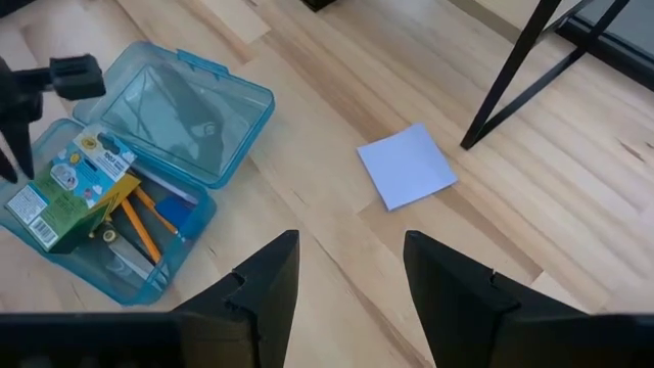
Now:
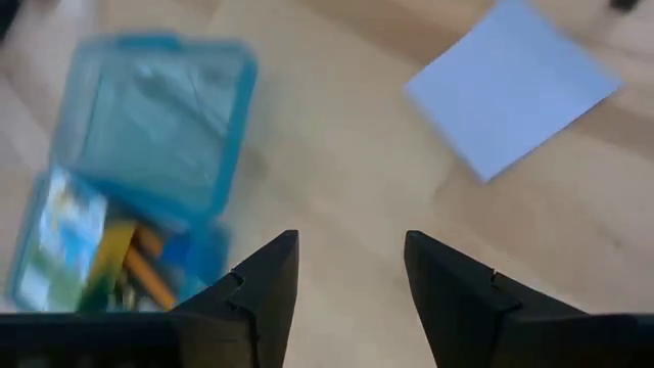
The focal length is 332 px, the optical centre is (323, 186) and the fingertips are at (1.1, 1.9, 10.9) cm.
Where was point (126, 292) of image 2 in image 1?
[108, 232]
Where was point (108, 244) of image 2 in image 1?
[117, 188]
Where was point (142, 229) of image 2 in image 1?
[140, 184]
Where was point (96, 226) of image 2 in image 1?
[117, 172]
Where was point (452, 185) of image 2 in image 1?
[371, 209]
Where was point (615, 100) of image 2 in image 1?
[455, 187]
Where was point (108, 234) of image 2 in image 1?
[122, 180]
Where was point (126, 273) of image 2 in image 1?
[113, 217]
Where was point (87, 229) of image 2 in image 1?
[107, 172]
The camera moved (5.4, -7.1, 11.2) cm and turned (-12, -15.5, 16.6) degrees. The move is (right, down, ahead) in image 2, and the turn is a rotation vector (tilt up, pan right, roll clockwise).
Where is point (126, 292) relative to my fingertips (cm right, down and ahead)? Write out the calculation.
In image 1: (108, 232)
Lens distortion: small
With the camera's turn undone = (108, 232) rotated by (12, 15.5, -16.6) degrees = (230, 201)
Shift in x = 230 - 126 = 104 px
Pixels from centre = 230 - 323 = -93 px
Depth = (focal length × move right - pixels from centre × move ahead) / shift = (332 × 5.4 - (-93) × 11.2) / 104 = (1792.8 - (-1041.6)) / 104 = 2834.4 / 104 = 27.3 cm
Right of the camera ≈ -16.5 cm
Down from the camera ≈ 8.8 cm
Offset = (right, down, depth) - fingertips = (-16.5, 8.8, 27.3) - (1.1, 1.9, 10.9) = (-17.6, 6.9, 16.4) cm
If I closed now, would that point be between the fingertips? no
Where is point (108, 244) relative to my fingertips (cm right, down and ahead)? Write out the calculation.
In image 1: (117, 188)
Lens distortion: small
With the camera's turn undone = (117, 188) rotated by (12, 15.5, -16.6) degrees = (223, 163)
Shift in x = 223 - 108 = 115 px
Pixels from centre = 223 - 323 = -100 px
Depth = (focal length × move right - pixels from centre × move ahead) / shift = (332 × 5.4 - (-100) × 11.2) / 115 = (1792.8 - (-1120)) / 115 = 2912.8 / 115 = 25.3 cm
Right of the camera ≈ -16.6 cm
Down from the camera ≈ 4.5 cm
Offset = (right, down, depth) - fingertips = (-16.6, 4.5, 25.3) - (1.1, 1.9, 10.9) = (-17.7, 2.6, 14.4) cm
If I closed now, would that point be between the fingertips? no
